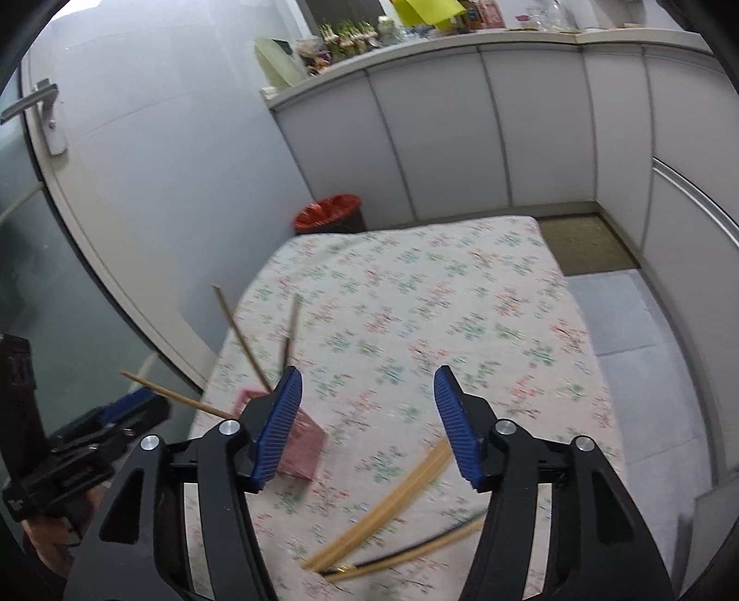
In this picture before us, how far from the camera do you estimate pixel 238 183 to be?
2.477ft

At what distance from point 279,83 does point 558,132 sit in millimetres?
1106

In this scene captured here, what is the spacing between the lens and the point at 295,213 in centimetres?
103.6

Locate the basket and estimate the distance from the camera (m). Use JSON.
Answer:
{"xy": [303, 442], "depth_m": 0.285}

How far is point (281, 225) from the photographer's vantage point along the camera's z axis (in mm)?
949

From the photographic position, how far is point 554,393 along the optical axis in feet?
0.862

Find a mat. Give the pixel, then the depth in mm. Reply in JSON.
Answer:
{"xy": [582, 241], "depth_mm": 839}

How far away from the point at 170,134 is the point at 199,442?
0.795 metres

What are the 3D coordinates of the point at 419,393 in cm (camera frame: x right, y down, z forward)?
(6.2, 11.3, 33.7)

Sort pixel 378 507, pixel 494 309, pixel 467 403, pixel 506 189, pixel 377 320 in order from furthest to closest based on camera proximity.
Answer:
pixel 506 189, pixel 377 320, pixel 494 309, pixel 378 507, pixel 467 403

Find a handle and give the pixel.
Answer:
(44,116)

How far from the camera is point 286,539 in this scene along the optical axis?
0.231m

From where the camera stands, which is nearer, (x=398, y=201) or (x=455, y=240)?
(x=455, y=240)

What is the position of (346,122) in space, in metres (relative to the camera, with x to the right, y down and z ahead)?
(-0.085, -0.659, 0.899)

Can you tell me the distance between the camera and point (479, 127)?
2.671ft

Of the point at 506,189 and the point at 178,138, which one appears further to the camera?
the point at 506,189

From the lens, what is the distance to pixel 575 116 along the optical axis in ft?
2.147

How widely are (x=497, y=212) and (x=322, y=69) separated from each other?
1163 millimetres

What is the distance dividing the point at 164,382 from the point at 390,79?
1.064 m

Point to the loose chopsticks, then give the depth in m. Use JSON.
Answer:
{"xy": [384, 509], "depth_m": 0.236}

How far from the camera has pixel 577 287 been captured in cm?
71.5
